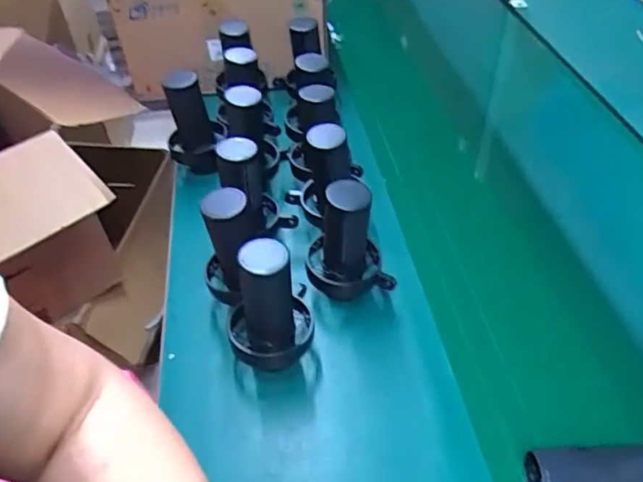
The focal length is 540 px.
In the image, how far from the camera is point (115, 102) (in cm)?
120.1

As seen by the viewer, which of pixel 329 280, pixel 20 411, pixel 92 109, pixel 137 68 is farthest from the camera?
pixel 92 109

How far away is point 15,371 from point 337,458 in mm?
384

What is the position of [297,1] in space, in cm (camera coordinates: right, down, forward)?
(-4.4, -45.4, 102.1)

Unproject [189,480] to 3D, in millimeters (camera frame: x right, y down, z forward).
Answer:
(-74, 134, 304)

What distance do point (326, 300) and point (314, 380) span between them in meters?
0.116

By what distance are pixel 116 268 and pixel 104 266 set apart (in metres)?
0.024

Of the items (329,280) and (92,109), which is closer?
(329,280)

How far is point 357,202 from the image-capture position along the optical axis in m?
0.611

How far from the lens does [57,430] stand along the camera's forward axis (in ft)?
0.951

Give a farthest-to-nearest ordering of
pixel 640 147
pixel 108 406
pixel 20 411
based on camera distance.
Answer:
pixel 640 147
pixel 108 406
pixel 20 411

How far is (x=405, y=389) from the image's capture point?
0.605 m

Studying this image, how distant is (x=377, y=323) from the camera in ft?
2.230

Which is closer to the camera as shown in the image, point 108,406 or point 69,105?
point 108,406

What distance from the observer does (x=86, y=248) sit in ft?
3.795

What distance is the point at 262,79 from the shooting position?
1.026m

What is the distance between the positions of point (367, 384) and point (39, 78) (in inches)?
47.04

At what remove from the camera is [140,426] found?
1.038 feet

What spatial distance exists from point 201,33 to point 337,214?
580 mm

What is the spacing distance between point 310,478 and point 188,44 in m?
0.804

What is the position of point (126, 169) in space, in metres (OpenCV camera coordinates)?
(-0.577, -0.213, 1.624)

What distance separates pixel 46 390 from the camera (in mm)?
279

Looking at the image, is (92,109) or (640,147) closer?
(92,109)
